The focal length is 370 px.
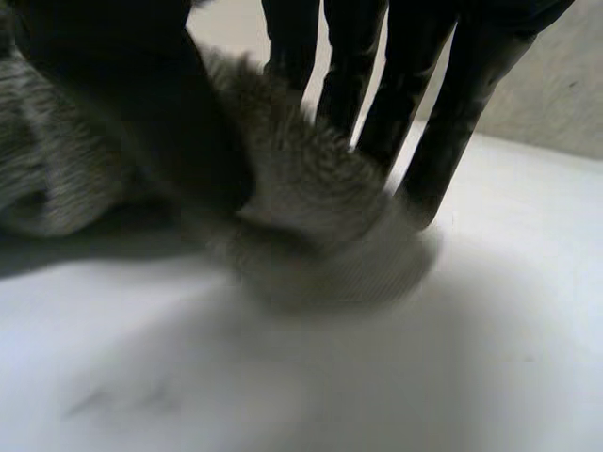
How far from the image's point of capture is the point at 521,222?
297 mm

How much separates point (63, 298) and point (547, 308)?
0.852 feet

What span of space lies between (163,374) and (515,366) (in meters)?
0.159

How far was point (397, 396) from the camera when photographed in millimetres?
155

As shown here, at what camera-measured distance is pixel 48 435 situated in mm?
128

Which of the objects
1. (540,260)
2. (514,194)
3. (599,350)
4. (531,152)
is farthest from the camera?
(531,152)

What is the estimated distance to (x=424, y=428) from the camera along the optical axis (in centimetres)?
14.4

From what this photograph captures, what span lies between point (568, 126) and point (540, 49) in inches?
5.23

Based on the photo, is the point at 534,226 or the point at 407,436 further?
the point at 534,226

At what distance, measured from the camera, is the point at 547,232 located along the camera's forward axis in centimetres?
28.3

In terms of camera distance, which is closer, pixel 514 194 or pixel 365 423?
pixel 365 423

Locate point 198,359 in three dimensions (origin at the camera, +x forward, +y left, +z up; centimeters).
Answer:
(15.8, 4.3, -5.8)

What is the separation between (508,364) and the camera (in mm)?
174

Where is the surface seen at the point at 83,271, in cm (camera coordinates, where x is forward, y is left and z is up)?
(20.0, 11.7, -2.6)

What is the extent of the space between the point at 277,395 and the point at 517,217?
25.7 centimetres

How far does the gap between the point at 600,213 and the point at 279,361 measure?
33.0cm

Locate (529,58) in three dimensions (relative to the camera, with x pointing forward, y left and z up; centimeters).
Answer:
(60.0, -37.9, 26.8)

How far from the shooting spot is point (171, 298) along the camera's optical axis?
18.7cm

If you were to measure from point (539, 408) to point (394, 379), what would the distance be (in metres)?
0.061

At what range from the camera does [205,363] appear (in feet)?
0.515

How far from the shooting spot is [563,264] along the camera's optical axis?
0.806 ft

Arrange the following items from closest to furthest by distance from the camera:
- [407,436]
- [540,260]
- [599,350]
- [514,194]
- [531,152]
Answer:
[407,436] < [599,350] < [540,260] < [514,194] < [531,152]
